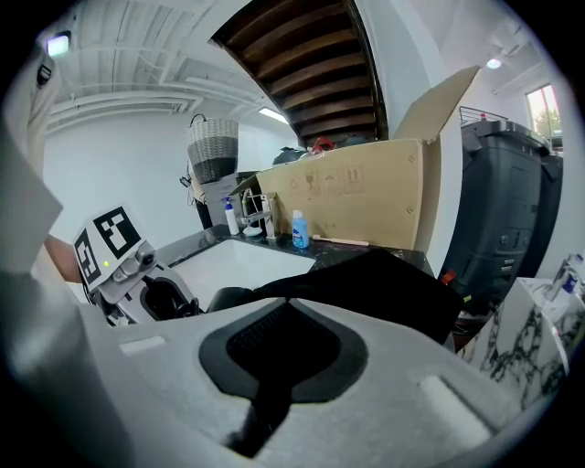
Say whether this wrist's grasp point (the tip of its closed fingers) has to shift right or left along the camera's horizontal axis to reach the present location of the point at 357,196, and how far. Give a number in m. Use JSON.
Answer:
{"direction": "right", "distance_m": 0.186}

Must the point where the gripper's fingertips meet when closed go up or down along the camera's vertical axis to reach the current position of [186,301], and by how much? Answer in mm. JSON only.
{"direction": "down", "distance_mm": 54}

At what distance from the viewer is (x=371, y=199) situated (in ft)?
1.053

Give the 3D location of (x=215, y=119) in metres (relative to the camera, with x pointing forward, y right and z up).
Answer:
(0.684, -0.484, 0.726)

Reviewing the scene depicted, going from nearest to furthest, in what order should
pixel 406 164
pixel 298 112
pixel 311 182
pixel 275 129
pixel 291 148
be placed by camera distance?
pixel 406 164, pixel 311 182, pixel 291 148, pixel 298 112, pixel 275 129

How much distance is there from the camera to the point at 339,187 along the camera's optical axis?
1.152ft

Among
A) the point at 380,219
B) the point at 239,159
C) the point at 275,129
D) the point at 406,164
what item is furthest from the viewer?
the point at 275,129

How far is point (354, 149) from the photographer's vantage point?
0.280 metres

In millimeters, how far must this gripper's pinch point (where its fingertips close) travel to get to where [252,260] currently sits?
335

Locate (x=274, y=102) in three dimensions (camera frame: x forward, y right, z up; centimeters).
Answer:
(142.7, -20.0, 169.6)

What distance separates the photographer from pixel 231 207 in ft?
1.938

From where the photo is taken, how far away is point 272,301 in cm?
10.2

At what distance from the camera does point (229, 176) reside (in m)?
0.802

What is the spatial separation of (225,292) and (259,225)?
472 millimetres

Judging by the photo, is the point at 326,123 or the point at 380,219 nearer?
the point at 380,219

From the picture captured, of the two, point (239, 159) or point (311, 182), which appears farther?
point (239, 159)

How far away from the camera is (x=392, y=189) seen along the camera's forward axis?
280 millimetres

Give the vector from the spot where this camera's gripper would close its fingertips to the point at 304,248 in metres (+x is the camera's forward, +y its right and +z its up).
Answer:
(0.322, 0.054, -0.001)

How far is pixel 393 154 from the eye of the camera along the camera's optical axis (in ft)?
0.785

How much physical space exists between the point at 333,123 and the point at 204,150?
1806mm

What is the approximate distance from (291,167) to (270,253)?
282mm

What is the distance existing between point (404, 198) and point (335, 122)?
6.694ft

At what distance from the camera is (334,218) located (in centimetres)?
40.7

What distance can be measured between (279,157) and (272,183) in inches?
48.09

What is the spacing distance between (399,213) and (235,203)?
85.2cm

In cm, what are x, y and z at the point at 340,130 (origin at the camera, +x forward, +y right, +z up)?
(173.2, 75.9, 151.5)

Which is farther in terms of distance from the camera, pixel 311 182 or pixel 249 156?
pixel 249 156
